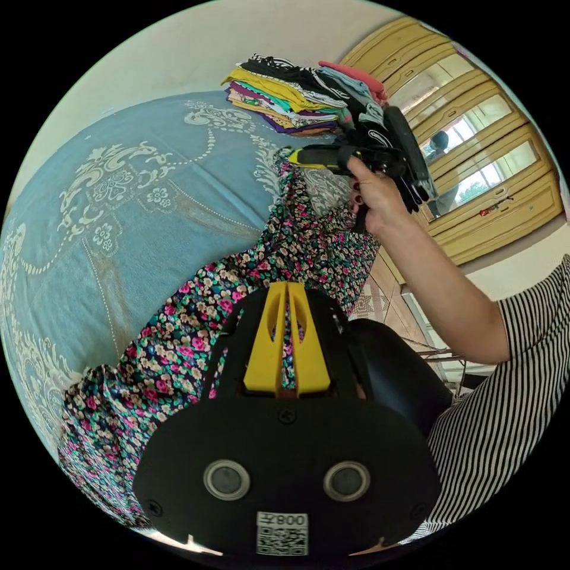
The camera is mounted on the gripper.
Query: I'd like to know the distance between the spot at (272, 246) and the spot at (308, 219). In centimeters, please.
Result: 13.0 centimetres.
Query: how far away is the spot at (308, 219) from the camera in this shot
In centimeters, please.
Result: 37.0 centimetres.
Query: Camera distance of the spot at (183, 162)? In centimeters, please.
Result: 28.3 centimetres.
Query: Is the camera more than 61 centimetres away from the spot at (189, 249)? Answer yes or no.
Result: No.
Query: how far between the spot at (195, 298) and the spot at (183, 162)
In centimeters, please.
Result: 34.3 centimetres.
